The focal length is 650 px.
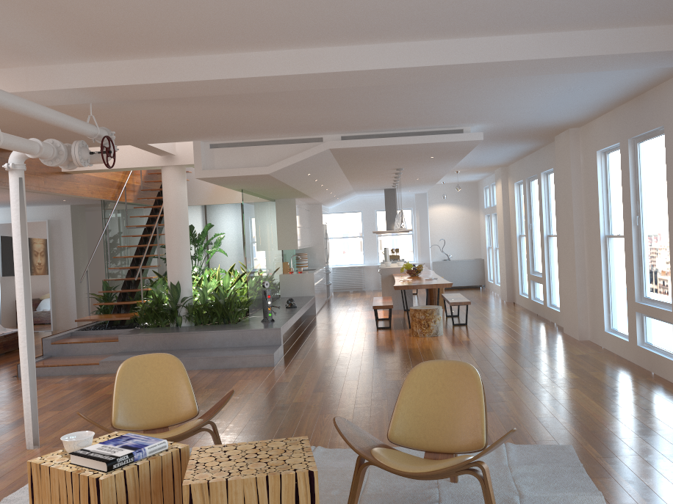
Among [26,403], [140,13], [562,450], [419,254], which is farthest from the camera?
[419,254]

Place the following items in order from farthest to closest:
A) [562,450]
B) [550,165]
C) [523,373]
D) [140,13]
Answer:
1. [550,165]
2. [523,373]
3. [562,450]
4. [140,13]

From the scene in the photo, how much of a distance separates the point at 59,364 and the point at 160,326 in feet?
5.58

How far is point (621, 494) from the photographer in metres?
3.52

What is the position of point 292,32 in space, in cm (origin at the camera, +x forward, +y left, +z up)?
(414, 28, 140)

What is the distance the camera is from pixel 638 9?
3981 mm

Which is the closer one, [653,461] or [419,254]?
[653,461]

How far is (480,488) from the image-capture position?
12.2 feet

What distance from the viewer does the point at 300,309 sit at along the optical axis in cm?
1023

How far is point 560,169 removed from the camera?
28.5 feet

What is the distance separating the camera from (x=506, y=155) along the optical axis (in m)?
10.8

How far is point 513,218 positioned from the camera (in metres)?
12.6

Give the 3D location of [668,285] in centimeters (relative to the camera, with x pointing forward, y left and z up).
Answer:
(601, -310, -31)

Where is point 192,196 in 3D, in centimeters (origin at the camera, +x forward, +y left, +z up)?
(1328, 293, 112)

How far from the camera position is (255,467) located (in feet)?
9.16

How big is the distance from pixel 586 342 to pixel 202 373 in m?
4.72

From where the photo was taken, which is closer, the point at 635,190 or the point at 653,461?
the point at 653,461

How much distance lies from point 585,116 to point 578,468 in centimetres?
464

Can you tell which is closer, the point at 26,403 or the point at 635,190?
the point at 26,403

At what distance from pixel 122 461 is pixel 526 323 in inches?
316

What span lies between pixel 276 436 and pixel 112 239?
699cm

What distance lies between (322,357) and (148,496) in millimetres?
5166

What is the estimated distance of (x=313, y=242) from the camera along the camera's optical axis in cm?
1507
